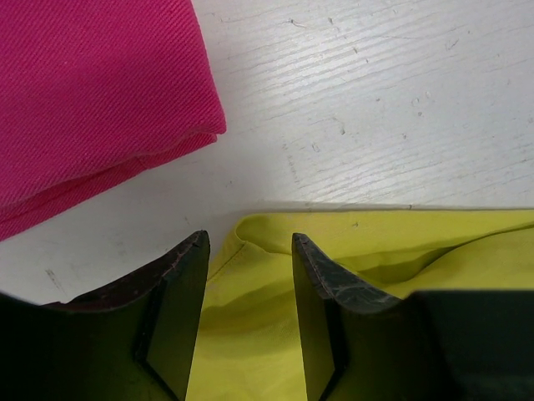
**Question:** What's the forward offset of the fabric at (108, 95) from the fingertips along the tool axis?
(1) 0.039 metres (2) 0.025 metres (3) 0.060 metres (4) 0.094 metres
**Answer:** 2

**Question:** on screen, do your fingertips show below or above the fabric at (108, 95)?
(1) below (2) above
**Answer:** 1

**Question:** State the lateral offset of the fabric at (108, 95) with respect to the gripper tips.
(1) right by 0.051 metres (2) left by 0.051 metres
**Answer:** 2

